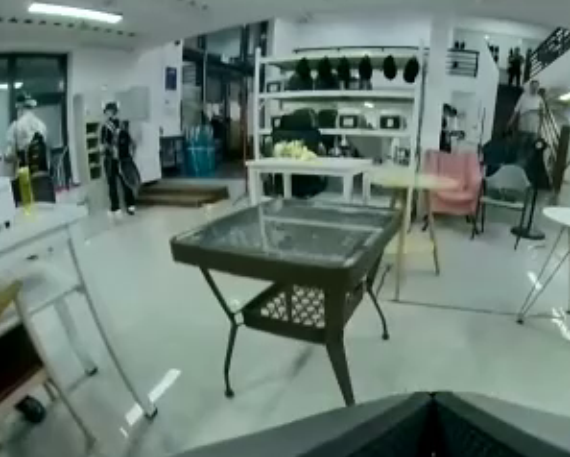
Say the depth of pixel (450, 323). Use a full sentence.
In camera coordinates, pixel (450, 323) has a depth of 132.5 centimetres.
